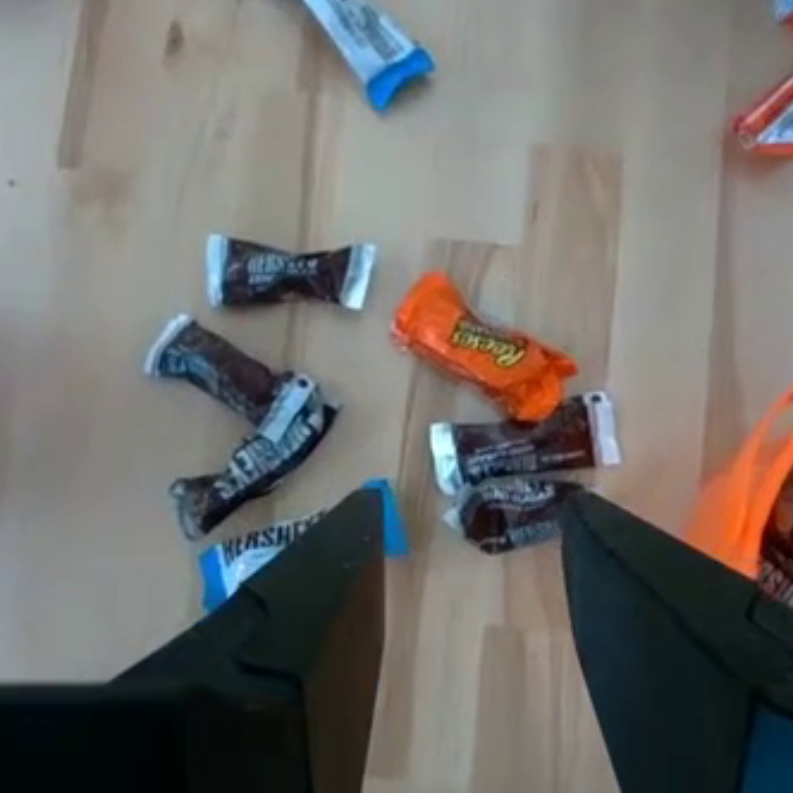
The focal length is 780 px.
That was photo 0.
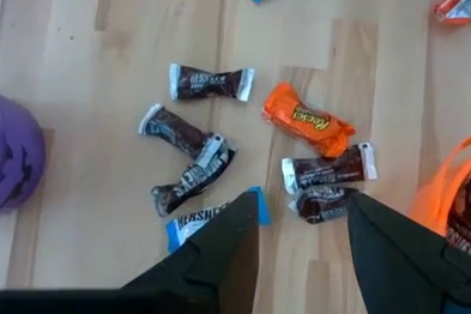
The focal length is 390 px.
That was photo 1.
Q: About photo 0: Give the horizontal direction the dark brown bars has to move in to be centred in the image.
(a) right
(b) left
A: b
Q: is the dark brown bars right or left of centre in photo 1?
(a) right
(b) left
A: a
